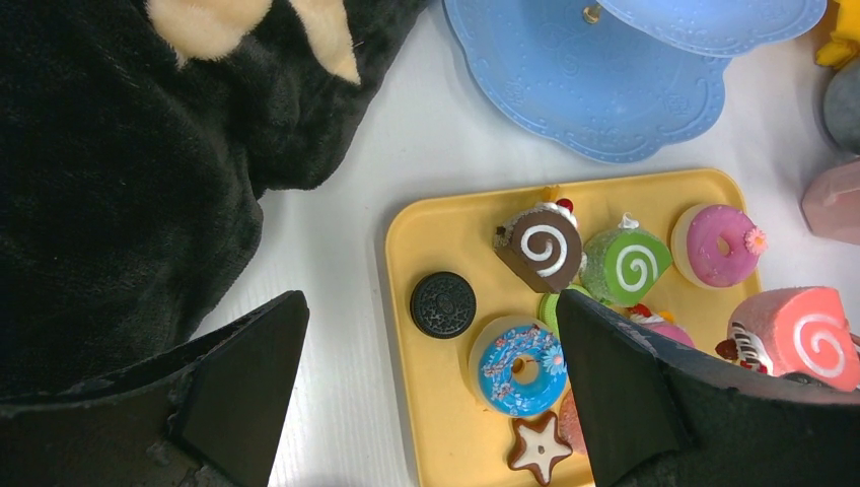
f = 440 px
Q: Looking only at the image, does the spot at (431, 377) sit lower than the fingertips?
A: Yep.
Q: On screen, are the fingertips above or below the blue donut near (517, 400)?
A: The fingertips appear above the blue donut near (517, 400) in the image.
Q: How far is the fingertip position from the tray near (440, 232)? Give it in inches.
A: Looks like 6.7 inches.
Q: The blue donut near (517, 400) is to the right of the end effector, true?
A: Yep
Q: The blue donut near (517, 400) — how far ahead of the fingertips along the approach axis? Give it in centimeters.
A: 2.3 centimeters or so.
